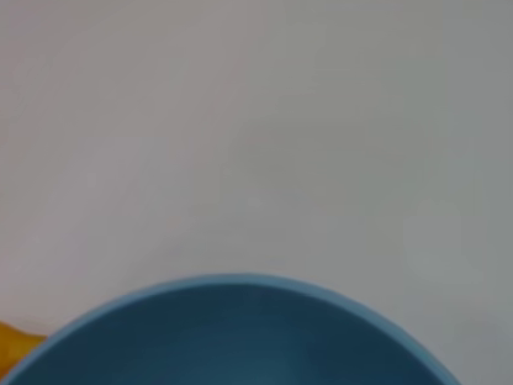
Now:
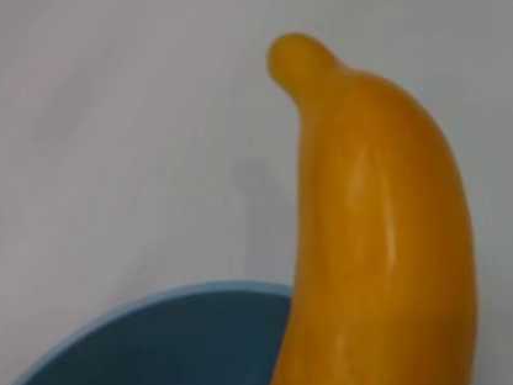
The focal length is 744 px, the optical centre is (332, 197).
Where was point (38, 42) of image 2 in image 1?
out of view
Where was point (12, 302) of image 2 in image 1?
out of view
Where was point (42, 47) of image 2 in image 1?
out of view
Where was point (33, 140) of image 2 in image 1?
out of view
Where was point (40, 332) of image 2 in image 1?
out of view
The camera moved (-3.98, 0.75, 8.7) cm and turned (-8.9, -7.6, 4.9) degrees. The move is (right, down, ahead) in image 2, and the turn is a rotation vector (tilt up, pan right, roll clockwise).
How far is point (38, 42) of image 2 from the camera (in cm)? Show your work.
In image 1: out of view, so can't triangulate
Depth by eye ≈ 36.3 cm
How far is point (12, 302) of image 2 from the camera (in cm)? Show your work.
In image 1: out of view, so can't triangulate
Depth by eye ≈ 29.1 cm
